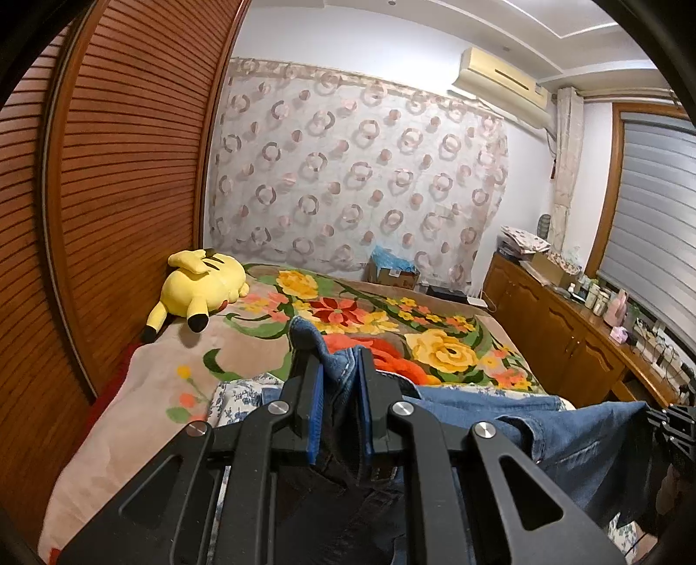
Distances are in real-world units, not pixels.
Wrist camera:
distance from point (399,152) to point (406,71): 0.67 meters.
less depth (point (392,404) vs point (217,372)): Point (392,404).
point (469,146) depth (from camera): 1.63 meters.
